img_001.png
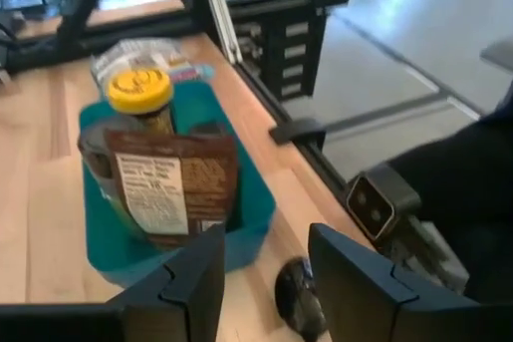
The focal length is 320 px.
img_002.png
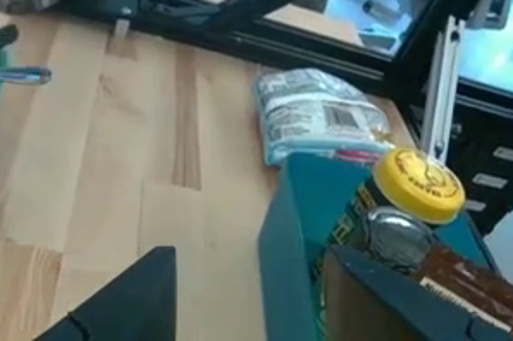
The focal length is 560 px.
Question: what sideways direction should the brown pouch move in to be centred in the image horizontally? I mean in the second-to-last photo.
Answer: right

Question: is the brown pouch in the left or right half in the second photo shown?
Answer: right

